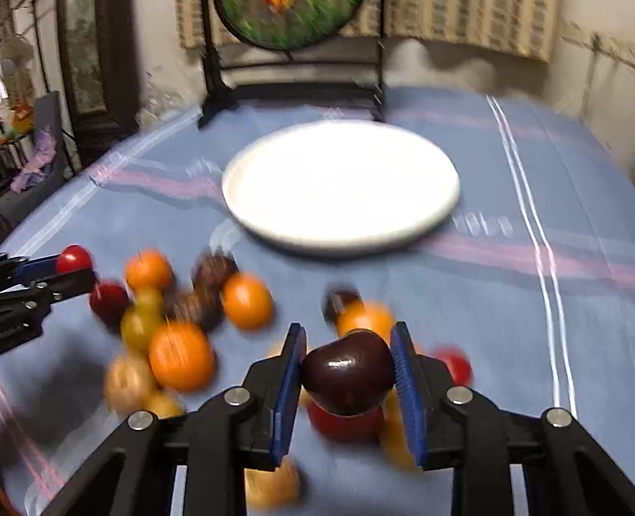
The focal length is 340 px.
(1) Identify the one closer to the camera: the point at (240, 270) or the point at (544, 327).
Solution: The point at (544, 327)
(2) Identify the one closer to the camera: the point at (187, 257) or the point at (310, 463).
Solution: The point at (310, 463)
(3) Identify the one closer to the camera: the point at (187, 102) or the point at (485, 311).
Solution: The point at (485, 311)
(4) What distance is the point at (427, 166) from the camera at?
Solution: 0.375 metres
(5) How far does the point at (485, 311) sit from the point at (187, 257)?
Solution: 0.275 metres
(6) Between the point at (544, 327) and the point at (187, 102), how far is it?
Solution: 1.684 metres
